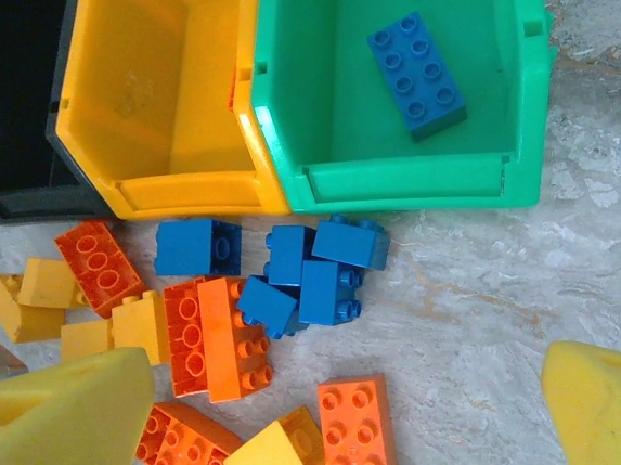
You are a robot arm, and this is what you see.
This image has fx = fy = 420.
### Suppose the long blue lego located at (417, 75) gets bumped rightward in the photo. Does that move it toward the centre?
No

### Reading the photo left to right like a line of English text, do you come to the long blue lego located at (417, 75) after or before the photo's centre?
After

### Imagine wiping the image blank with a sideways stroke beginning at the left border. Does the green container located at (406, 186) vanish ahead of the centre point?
No

